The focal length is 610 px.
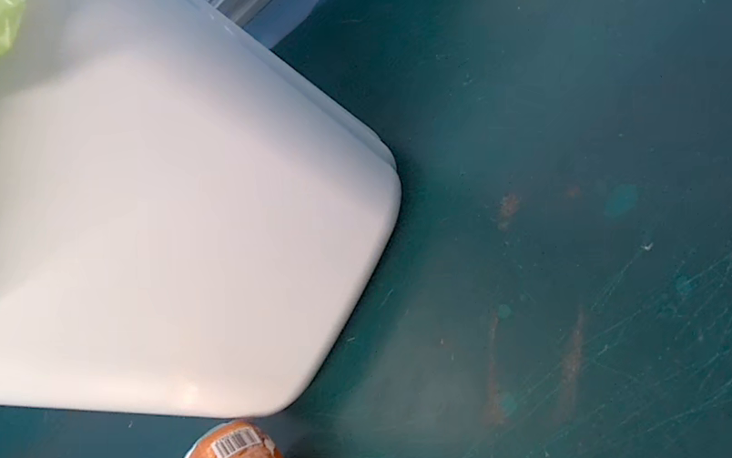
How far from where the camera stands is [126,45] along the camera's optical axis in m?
0.255

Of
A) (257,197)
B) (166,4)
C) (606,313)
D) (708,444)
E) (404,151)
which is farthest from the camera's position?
(404,151)

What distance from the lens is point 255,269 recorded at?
339mm

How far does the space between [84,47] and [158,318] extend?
129mm

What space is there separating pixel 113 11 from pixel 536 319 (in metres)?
0.239

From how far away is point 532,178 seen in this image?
34.9cm

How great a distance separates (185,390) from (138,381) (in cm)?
2.9

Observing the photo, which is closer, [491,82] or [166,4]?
[166,4]

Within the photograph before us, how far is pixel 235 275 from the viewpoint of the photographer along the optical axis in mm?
334

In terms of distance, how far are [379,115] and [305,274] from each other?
0.500 ft

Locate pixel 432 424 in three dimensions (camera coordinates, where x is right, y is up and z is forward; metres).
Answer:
(0.039, -0.100, 0.347)

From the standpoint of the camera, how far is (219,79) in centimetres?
29.0

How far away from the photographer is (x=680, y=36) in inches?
12.13

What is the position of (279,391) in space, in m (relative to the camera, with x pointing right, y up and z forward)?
(-0.051, -0.091, 0.393)

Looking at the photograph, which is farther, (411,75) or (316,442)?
(411,75)

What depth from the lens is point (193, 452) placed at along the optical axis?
0.381 m

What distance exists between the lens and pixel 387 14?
0.496 meters

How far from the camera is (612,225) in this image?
1.000ft

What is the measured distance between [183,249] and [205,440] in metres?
0.130

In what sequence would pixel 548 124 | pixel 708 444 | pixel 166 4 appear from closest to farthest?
1. pixel 708 444
2. pixel 166 4
3. pixel 548 124

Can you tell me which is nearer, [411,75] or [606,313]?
[606,313]

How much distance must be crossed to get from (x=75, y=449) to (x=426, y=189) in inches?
16.69

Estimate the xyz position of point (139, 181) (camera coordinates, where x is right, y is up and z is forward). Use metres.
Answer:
(-0.098, 0.021, 0.281)
